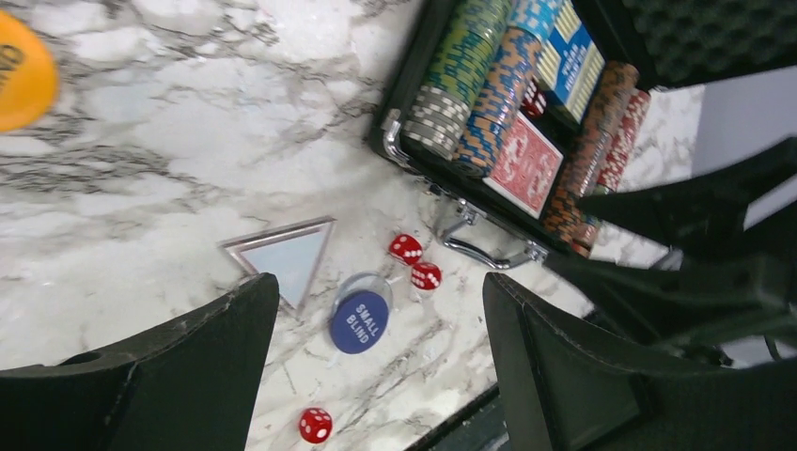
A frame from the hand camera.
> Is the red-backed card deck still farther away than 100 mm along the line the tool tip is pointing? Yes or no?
Yes.
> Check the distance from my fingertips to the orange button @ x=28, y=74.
166 mm.
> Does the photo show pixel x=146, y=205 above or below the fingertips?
Above.
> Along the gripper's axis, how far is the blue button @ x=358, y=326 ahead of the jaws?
54 mm.
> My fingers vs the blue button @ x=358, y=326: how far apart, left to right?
Left by 24 mm.
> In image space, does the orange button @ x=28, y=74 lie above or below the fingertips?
Above.
